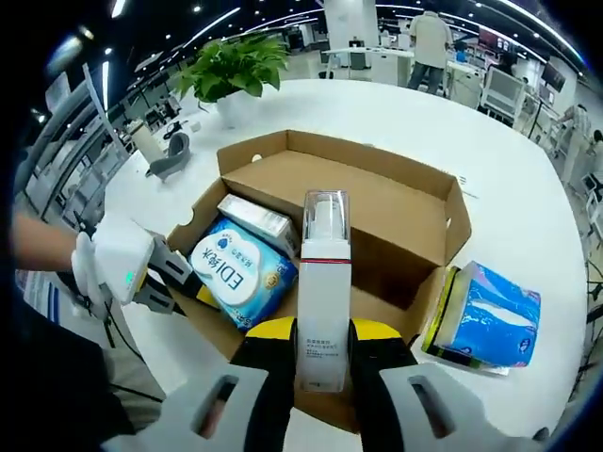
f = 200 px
Input: What's the distance to pixel (295, 63) from the camera position?
Output: 3.729 m
Input: How much distance separates the camera from pixel (323, 245)?
Output: 0.108 m
Input: From the viewpoint of this shot, is pixel (191, 111) under 1.9 m away?
Output: yep
